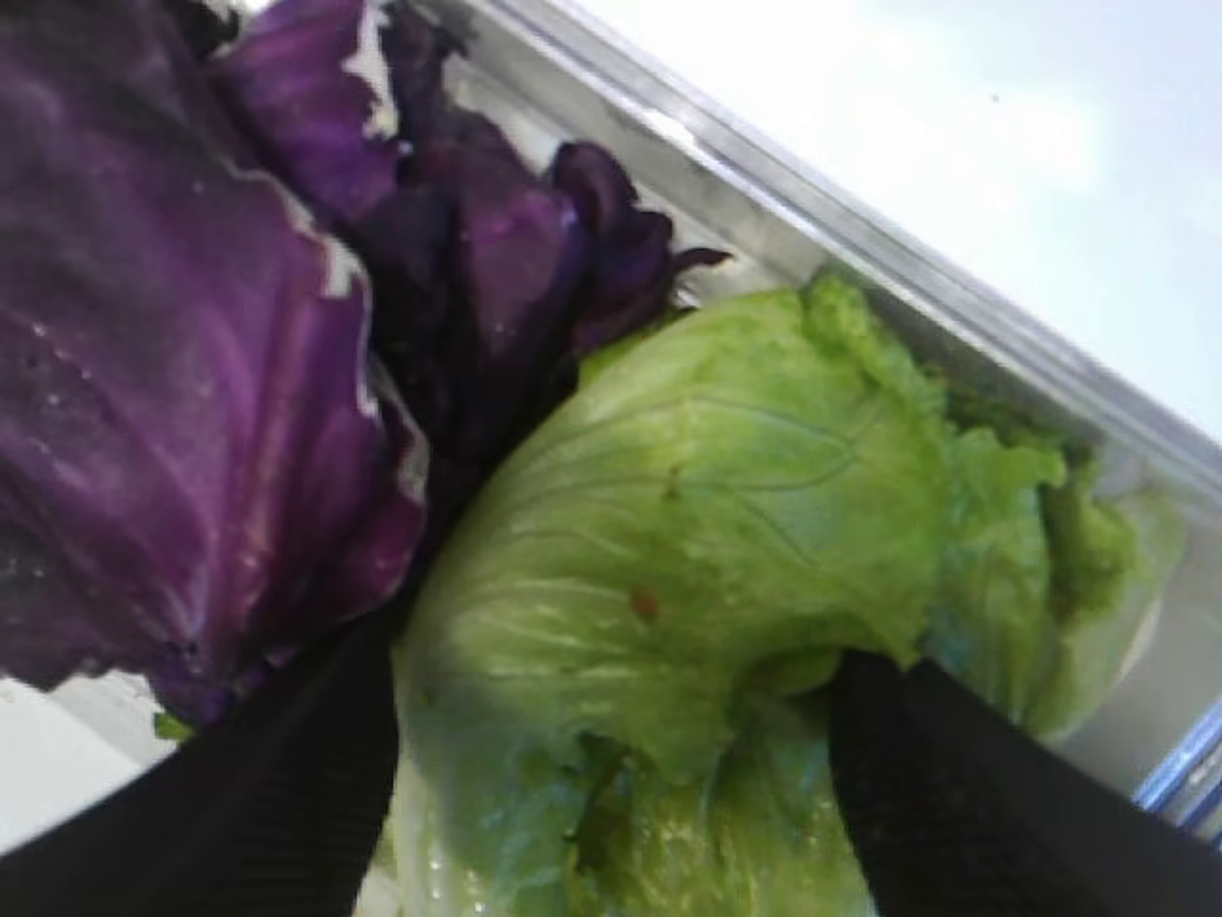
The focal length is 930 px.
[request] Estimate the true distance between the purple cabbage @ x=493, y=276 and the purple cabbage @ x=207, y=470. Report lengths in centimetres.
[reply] roughly 4 cm
